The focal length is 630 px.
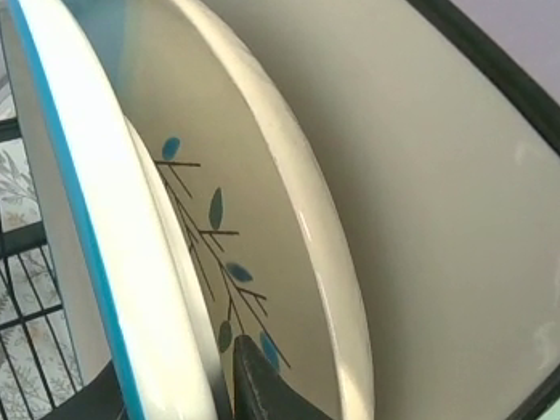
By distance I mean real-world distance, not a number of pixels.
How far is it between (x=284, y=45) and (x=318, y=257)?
61mm

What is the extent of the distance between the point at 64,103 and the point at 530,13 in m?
0.499

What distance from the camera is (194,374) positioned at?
9.8 cm

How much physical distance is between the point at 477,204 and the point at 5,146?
1.535 feet

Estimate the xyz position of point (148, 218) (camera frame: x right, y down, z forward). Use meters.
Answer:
(-0.022, 0.001, 0.102)

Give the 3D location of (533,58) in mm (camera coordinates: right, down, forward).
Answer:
(205, -122, 554)

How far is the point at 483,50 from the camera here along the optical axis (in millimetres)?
138

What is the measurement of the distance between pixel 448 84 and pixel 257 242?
0.201ft

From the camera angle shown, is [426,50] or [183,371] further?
[426,50]

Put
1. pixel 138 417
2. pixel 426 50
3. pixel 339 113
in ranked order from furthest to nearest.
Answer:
1. pixel 339 113
2. pixel 426 50
3. pixel 138 417

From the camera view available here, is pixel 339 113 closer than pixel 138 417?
No

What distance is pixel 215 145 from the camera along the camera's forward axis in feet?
0.574

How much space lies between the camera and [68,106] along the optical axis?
0.343ft

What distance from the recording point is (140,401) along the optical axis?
0.291 feet

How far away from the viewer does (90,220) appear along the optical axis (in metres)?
0.097

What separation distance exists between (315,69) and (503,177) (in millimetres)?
60

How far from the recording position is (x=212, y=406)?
10.0 centimetres

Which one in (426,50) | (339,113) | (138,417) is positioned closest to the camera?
(138,417)

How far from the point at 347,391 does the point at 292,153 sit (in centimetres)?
6.2

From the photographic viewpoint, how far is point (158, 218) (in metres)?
0.103

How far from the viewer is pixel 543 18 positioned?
526mm

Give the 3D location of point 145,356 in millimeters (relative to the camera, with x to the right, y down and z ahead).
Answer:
(-20, 22, 92)
